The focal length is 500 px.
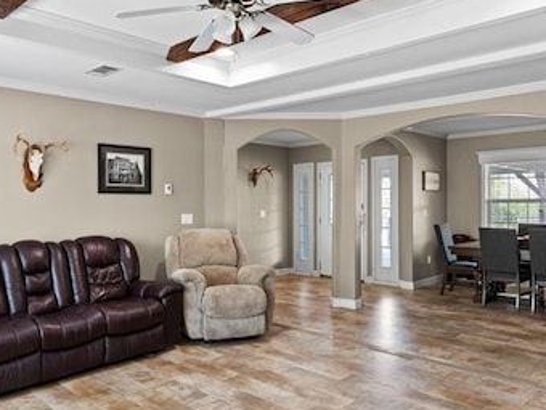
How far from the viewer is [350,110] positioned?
6.05 meters

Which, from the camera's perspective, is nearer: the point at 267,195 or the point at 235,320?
the point at 235,320

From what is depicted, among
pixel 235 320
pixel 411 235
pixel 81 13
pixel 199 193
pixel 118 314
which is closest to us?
pixel 81 13

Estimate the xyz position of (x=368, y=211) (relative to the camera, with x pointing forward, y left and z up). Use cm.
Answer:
(846, -157, -11)

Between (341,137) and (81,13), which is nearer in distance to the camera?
(81,13)

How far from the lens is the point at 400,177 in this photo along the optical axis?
8.05m

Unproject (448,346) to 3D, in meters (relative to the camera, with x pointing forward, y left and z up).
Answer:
(4.76, -1.62, -1.31)

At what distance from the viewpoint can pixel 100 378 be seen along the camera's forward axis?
12.3 ft

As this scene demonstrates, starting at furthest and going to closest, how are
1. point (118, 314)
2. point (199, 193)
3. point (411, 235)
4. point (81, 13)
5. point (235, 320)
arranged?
1. point (411, 235)
2. point (199, 193)
3. point (235, 320)
4. point (118, 314)
5. point (81, 13)

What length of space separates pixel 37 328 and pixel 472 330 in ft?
13.9

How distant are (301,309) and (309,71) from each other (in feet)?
10.3

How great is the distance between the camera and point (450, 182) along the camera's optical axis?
28.4 feet

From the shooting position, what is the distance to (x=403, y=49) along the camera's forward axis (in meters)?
3.68

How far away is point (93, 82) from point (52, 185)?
106 cm

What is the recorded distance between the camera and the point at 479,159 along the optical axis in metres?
8.24

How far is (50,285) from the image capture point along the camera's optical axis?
13.7 ft

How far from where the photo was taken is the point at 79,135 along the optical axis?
15.9 feet

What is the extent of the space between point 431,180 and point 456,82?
3695 millimetres

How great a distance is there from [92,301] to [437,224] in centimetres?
569

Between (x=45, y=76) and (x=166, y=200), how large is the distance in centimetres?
192

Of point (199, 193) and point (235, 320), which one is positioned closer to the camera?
point (235, 320)

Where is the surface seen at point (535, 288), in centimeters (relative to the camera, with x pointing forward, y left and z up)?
(618, -311, -100)

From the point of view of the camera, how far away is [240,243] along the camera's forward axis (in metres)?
5.59
